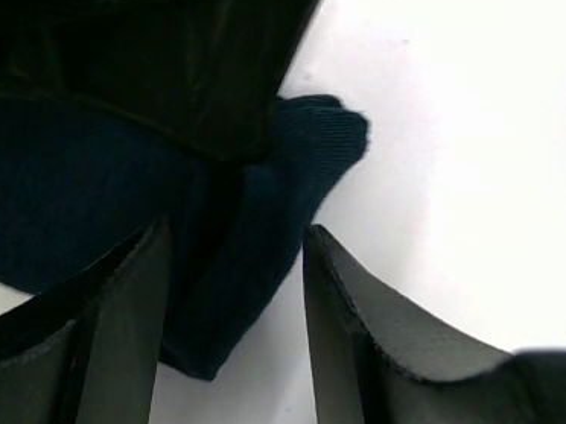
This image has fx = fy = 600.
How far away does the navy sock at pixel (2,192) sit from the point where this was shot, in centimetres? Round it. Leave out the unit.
17
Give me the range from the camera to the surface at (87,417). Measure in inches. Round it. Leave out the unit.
3
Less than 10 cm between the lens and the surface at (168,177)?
no
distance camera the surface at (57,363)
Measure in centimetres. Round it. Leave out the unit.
7
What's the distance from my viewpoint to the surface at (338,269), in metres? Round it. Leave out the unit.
0.11
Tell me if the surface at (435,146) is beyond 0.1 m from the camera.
yes
